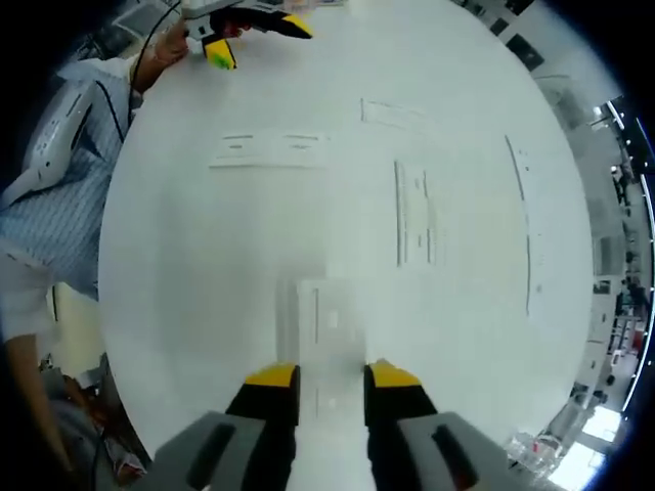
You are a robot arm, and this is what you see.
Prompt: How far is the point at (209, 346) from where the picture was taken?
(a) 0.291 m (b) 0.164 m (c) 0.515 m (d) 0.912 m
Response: b

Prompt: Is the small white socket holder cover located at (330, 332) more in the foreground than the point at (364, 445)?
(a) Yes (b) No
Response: a

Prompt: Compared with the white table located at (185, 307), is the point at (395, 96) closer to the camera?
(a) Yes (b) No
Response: b

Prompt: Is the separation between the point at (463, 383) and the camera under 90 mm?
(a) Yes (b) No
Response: b

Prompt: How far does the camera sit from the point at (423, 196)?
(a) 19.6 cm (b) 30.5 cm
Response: a

